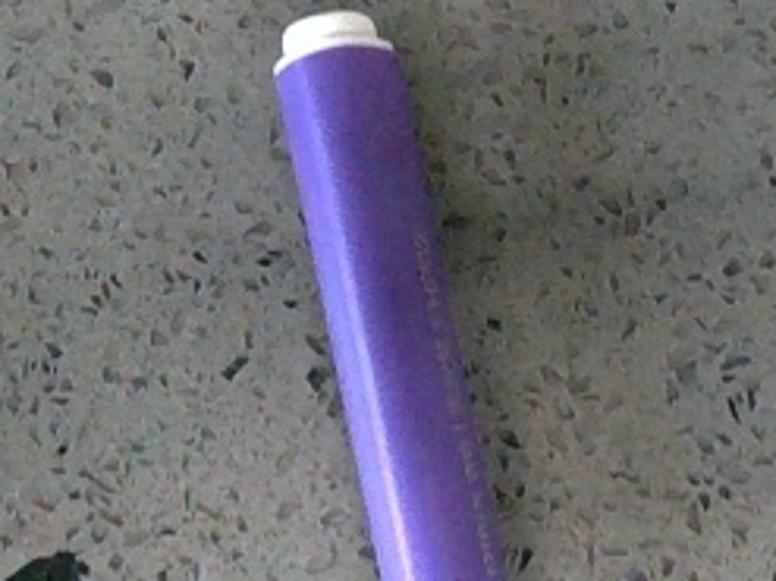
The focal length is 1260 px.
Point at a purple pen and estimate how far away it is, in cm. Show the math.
Location: (372, 218)
Endpoints: (377, 563), (497, 538)
Apparent size = √((497 - 377)² + (563 - 538)²) = 123 px
Real size ≈ 1.5 cm
Depth = focal length · real size / apparent size = 1260 · 1.5 / 123 = 15.4 cm
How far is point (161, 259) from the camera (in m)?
0.163
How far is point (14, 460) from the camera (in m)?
0.164
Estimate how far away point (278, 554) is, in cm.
16.0
